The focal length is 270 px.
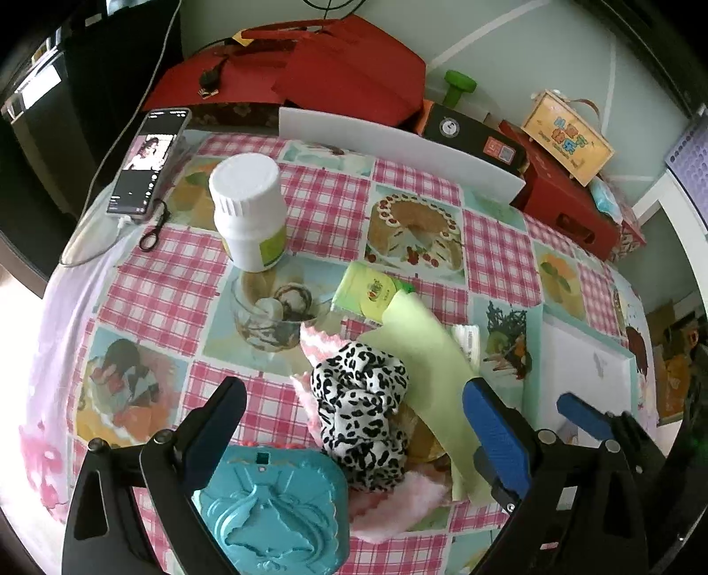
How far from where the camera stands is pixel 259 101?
0.320 m

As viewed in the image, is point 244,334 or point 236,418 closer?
point 236,418

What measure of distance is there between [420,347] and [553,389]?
210mm

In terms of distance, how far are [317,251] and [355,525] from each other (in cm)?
24.1

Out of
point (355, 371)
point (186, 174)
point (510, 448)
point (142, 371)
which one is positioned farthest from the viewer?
point (186, 174)

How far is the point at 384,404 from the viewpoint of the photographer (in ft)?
0.437

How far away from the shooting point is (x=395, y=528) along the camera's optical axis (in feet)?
0.433

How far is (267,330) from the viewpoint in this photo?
0.225 m

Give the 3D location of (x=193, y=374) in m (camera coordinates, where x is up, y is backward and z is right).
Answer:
(-0.059, -0.195, -0.134)

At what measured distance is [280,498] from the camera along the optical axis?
10.3cm

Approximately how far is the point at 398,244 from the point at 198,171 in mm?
270

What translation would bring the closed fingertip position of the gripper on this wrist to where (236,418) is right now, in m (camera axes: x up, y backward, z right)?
(-0.012, 0.035, -0.047)

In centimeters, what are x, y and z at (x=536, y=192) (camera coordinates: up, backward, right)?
(21.0, -39.1, 34.2)

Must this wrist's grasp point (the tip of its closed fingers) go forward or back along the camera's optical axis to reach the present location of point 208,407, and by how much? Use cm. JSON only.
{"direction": "back", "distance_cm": 4.9}

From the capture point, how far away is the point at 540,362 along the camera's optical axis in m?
0.222

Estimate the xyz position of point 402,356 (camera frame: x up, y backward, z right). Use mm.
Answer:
(-36, -182, 34)

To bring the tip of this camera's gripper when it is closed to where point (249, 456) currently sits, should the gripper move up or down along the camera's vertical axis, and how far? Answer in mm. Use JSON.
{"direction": "down", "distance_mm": 40}

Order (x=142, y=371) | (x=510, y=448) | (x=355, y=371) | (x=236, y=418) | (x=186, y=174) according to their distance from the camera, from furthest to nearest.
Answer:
(x=186, y=174), (x=142, y=371), (x=355, y=371), (x=236, y=418), (x=510, y=448)

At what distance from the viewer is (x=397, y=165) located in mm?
336

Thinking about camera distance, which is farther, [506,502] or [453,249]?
[453,249]

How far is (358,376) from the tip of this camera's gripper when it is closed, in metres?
0.020

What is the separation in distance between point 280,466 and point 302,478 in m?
0.012

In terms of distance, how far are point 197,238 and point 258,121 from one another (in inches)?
14.42

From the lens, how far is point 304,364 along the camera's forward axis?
8.55 inches

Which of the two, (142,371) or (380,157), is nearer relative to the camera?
(142,371)

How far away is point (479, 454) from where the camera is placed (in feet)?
0.380

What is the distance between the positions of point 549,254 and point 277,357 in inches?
15.99
